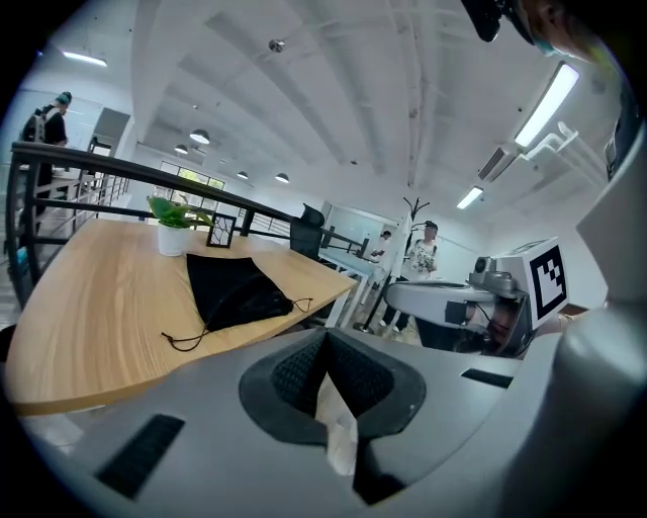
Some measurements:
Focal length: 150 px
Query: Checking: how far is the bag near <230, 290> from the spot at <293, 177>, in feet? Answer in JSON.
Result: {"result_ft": 21.9}
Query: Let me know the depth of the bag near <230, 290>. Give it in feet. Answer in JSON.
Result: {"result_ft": 1.1}
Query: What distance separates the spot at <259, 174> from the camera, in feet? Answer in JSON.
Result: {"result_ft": 19.8}
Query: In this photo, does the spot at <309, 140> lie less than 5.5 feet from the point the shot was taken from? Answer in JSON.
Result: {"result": false}
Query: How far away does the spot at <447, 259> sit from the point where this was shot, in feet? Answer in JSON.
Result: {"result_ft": 13.2}
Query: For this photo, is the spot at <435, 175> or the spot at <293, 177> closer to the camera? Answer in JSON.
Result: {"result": "spot at <435, 175>"}
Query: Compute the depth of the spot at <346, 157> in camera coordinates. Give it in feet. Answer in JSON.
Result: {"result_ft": 15.2}
